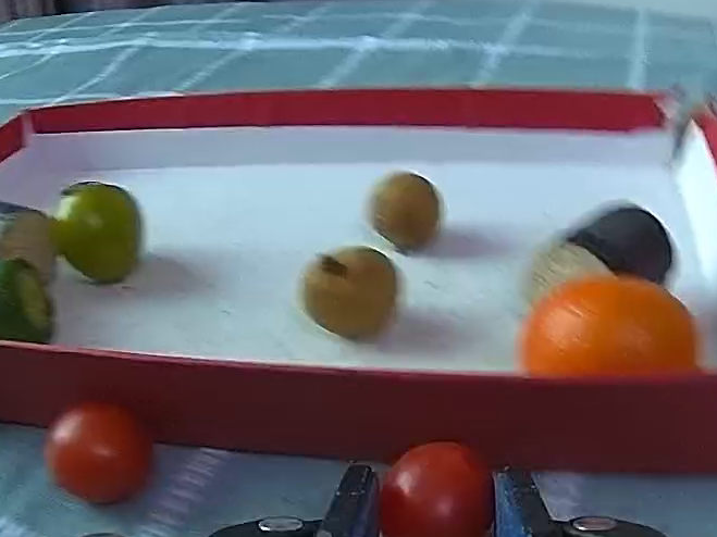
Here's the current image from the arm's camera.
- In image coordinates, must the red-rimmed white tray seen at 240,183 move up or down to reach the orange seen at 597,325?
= down
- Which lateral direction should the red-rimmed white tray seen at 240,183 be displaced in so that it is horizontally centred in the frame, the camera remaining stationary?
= right
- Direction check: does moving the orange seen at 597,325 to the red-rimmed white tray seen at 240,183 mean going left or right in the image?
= left
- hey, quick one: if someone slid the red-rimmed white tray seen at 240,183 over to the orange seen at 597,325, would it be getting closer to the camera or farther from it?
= closer
